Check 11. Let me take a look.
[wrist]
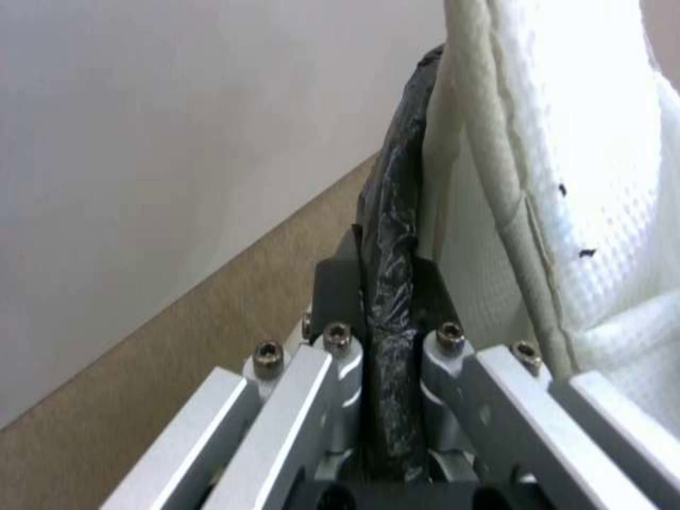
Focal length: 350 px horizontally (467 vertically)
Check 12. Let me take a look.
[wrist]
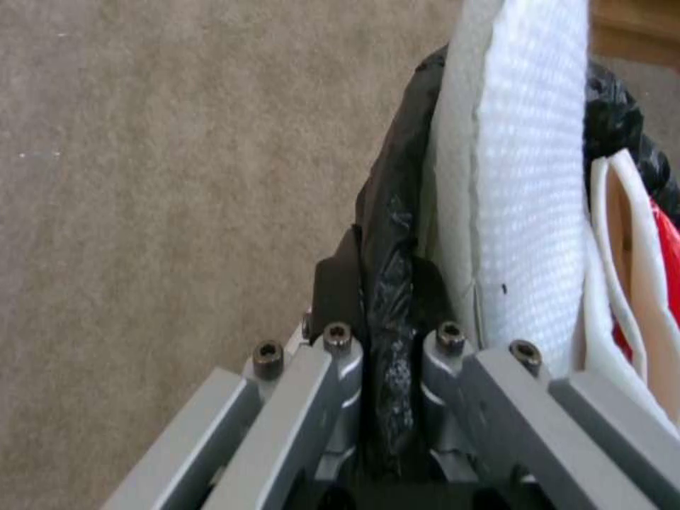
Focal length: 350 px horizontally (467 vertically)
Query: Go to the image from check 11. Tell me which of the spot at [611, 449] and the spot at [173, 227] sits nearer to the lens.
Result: spot at [611, 449]
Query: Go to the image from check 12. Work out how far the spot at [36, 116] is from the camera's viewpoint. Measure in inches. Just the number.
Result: 15.9
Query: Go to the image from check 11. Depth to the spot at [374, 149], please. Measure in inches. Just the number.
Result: 35.6
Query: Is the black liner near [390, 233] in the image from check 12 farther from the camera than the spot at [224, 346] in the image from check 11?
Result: no
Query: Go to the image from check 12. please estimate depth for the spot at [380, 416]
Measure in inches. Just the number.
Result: 3.4
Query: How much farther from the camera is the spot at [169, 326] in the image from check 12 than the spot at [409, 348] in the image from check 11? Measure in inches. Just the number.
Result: 10.4
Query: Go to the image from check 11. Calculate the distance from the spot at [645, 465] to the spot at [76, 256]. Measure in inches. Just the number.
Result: 16.5
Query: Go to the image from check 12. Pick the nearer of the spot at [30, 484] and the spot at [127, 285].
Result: spot at [30, 484]
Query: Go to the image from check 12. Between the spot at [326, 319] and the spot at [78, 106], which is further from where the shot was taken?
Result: spot at [78, 106]
